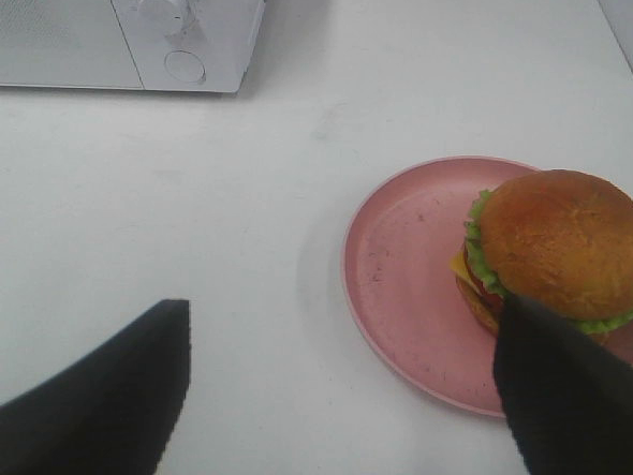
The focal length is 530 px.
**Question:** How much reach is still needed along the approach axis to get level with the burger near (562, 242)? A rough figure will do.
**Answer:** 7 inches

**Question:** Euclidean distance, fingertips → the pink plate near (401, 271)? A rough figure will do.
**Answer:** 11 inches

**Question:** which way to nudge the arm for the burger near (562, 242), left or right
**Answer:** Right

